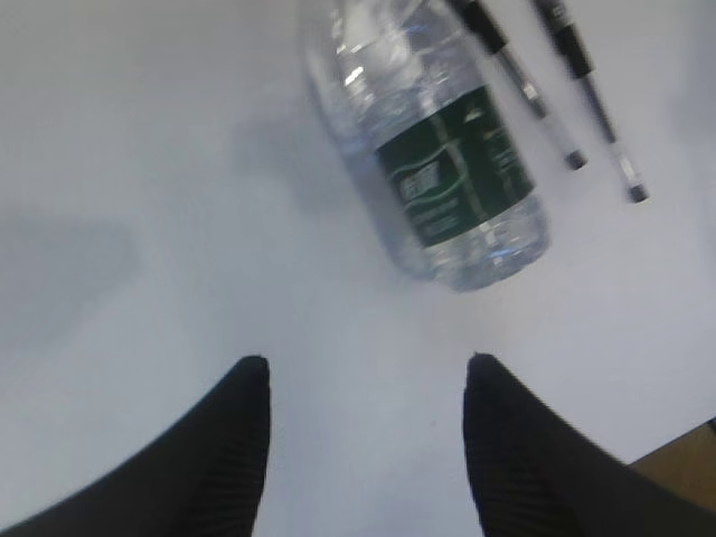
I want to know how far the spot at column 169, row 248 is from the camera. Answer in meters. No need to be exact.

About 0.26 metres.

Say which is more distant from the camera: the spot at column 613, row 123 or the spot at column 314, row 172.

The spot at column 613, row 123 sits farther back.

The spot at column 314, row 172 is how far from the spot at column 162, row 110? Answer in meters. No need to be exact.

It comes to 0.08 metres.

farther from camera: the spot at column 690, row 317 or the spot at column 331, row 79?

The spot at column 690, row 317 is the more distant one.

